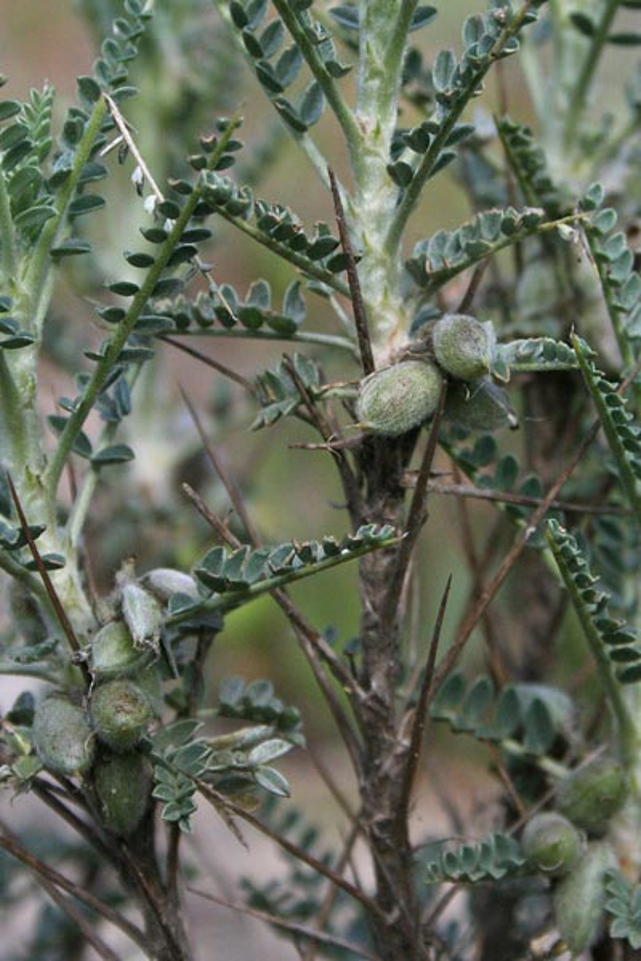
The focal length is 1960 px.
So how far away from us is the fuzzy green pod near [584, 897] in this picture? 30.5 centimeters
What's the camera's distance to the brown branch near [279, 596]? 30.3 centimeters
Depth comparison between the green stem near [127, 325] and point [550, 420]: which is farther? Point [550, 420]
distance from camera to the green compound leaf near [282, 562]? 28.0 centimeters
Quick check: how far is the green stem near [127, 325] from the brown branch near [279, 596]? 5.0 centimeters
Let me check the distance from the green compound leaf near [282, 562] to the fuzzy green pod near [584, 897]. 7.5 centimeters
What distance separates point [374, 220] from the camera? 29.7 centimeters
